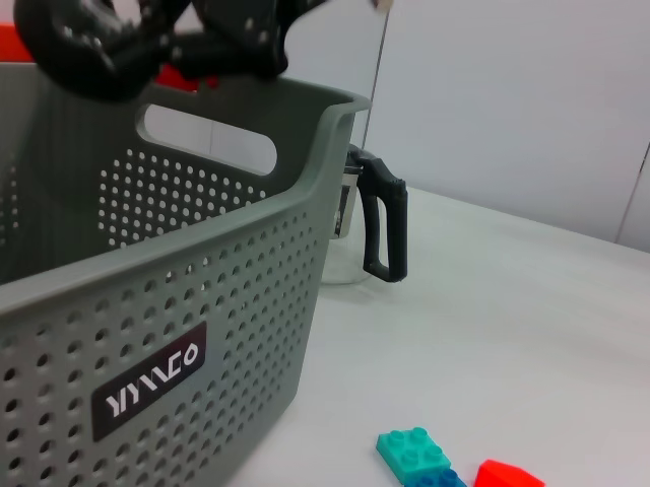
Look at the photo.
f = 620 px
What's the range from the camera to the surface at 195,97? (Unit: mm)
411

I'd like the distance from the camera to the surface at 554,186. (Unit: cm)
90.2

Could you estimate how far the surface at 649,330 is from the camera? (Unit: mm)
602

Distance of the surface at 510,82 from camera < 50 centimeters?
no

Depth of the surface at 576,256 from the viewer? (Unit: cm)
78.1

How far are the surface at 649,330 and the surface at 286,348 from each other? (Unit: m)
0.427

